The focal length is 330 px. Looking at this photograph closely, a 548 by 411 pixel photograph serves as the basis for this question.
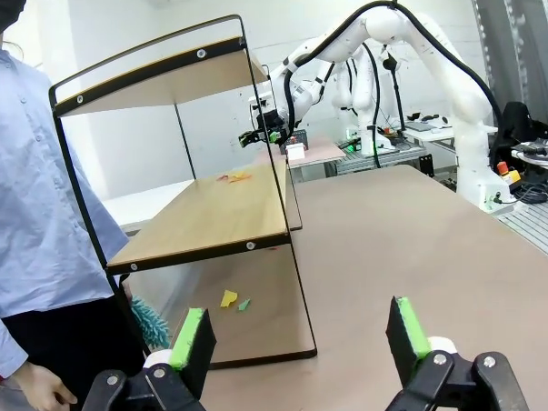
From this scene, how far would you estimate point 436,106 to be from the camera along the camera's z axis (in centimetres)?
329.8

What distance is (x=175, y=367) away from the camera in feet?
0.32

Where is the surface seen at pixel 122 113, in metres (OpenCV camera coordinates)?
(-1.089, -0.667, 2.136)

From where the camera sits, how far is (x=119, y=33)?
2.17 m

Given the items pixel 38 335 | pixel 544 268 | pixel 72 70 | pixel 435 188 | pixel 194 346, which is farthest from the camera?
pixel 72 70

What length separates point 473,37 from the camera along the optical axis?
3.15m

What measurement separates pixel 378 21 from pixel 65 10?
6.222 ft

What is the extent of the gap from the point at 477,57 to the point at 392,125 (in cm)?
203.4

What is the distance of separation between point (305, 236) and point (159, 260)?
1.339 feet

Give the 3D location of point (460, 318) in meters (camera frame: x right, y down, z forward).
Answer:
(0.229, 0.138, 0.343)

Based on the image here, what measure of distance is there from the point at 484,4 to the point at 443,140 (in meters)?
2.52

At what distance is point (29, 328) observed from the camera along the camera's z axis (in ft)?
1.35

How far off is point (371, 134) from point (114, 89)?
6.238 ft

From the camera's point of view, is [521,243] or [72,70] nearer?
[521,243]

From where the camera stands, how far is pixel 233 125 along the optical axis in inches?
136.56

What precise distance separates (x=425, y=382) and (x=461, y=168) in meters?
0.98

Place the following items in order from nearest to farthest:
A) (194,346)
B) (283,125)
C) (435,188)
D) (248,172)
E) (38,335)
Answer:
1. (194,346)
2. (38,335)
3. (248,172)
4. (435,188)
5. (283,125)

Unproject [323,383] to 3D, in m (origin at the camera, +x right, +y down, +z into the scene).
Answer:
(0.052, 0.186, 0.309)

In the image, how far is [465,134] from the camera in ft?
2.75

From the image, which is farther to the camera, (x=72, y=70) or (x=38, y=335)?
(x=72, y=70)

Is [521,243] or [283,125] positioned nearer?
[521,243]

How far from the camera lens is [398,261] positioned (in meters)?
0.51

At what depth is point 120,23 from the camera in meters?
2.19
